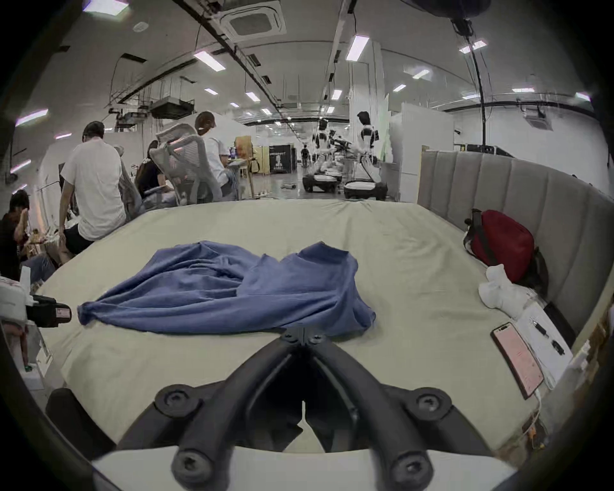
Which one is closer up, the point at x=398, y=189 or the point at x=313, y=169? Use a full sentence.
The nearer to the camera, of the point at x=398, y=189 and the point at x=313, y=169, is the point at x=398, y=189.
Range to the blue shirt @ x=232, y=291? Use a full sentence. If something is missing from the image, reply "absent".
The blue shirt @ x=232, y=291 appears at a camera distance of 12.2 inches.
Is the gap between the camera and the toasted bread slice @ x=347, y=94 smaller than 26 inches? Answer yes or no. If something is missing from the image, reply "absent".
absent
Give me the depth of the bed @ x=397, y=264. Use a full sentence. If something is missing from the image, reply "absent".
The estimated depth of the bed @ x=397, y=264 from the camera is 16.2 inches.
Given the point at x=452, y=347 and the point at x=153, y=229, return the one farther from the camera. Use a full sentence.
Comparing the point at x=153, y=229 and the point at x=452, y=347, the more distant object is the point at x=153, y=229.
